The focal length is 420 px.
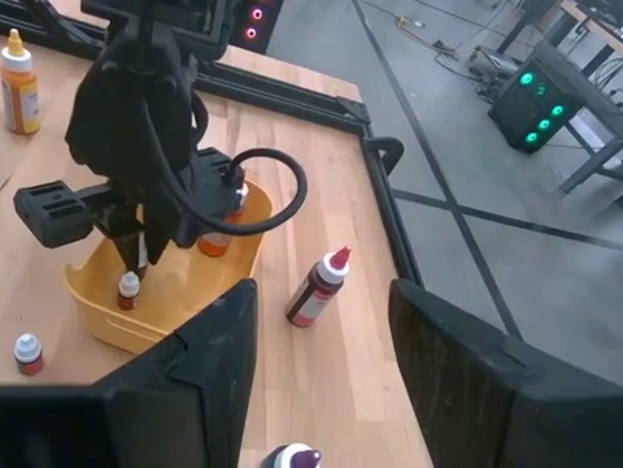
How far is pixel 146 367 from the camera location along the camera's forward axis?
62 millimetres

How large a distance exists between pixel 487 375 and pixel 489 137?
362.5cm

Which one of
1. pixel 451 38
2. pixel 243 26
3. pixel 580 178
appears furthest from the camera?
pixel 451 38

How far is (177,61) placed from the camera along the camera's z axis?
0.733 feet

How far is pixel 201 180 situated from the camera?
30.2 centimetres

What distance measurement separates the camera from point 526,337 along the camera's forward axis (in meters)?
1.924

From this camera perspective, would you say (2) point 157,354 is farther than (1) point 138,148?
No

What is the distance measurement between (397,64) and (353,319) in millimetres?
3593

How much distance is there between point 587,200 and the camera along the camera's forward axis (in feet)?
10.342

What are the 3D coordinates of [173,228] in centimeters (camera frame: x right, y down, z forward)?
(-9.7, -0.4, 28.8)

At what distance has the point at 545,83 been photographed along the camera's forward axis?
339.9 cm

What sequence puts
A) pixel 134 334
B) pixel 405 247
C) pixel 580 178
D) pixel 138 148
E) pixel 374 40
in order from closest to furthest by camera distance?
pixel 138 148, pixel 134 334, pixel 405 247, pixel 580 178, pixel 374 40

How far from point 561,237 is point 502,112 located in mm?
1482

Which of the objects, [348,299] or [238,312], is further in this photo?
[348,299]

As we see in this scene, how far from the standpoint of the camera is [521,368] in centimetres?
6.4

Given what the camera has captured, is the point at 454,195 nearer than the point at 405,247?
No

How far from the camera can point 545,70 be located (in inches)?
135.26

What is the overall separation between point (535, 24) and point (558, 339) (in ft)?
11.578

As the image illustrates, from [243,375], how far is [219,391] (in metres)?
0.018

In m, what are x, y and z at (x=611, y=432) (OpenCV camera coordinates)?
(0.029, 0.019, 0.044)

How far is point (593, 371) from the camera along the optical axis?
6.399ft

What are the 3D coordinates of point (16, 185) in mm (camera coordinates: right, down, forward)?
(-317, -52, 424)

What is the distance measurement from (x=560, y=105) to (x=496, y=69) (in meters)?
1.007
